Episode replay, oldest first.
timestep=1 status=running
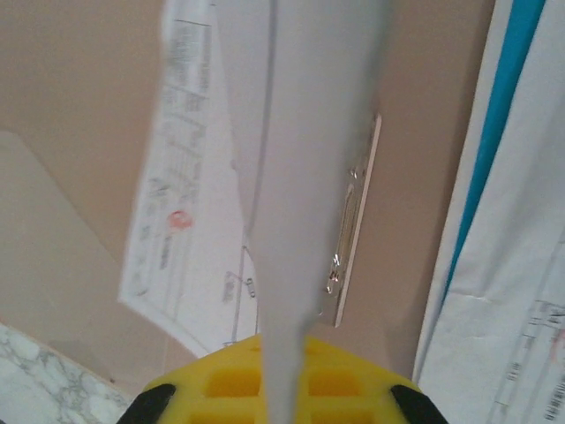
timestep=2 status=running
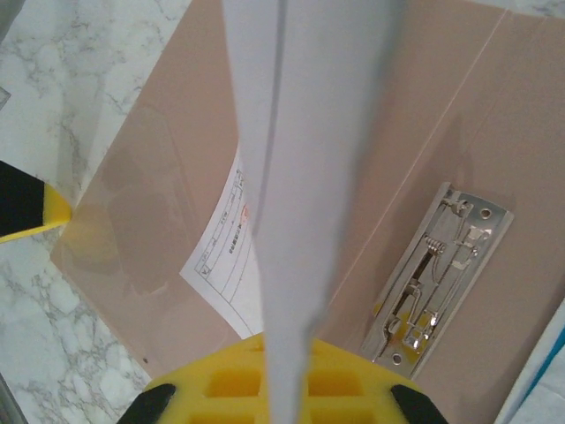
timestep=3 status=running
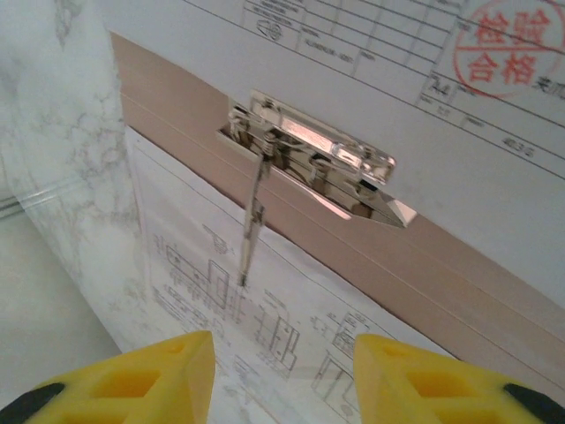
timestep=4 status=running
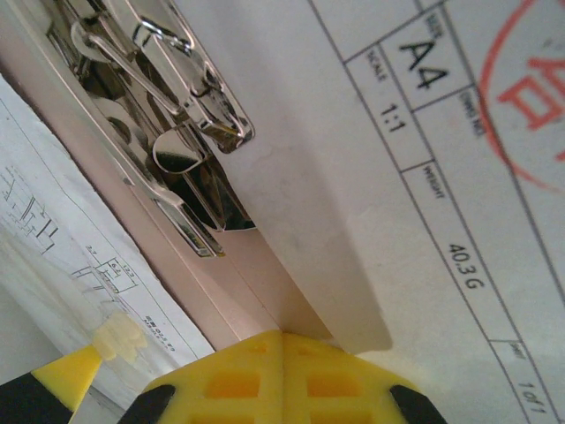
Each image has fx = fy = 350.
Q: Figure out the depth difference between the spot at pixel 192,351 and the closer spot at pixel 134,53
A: About 71 millimetres.
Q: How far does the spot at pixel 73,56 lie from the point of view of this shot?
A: The depth is 73 millimetres.
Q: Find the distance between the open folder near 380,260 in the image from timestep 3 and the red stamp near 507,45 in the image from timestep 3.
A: Estimated: 91 millimetres.
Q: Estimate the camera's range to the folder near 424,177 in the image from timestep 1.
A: The depth is 142 millimetres.
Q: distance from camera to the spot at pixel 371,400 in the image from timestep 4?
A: 60 millimetres from the camera.
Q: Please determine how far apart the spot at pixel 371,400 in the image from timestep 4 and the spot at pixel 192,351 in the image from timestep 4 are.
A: roughly 94 millimetres
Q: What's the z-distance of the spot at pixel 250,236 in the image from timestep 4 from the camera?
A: Approximately 79 millimetres.
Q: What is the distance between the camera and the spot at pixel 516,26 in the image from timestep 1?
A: It's roughly 122 millimetres from the lens.
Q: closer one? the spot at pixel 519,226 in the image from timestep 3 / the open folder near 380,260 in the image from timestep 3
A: The spot at pixel 519,226 in the image from timestep 3 is closer to the camera.
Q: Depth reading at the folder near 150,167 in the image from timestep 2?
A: I'd estimate 279 millimetres.
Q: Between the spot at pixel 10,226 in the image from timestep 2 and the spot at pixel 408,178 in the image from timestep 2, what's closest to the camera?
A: It looks like the spot at pixel 408,178 in the image from timestep 2 is nearer.
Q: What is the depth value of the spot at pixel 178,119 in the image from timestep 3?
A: 203 millimetres from the camera.
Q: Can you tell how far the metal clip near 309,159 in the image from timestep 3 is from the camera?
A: That's 153 millimetres.
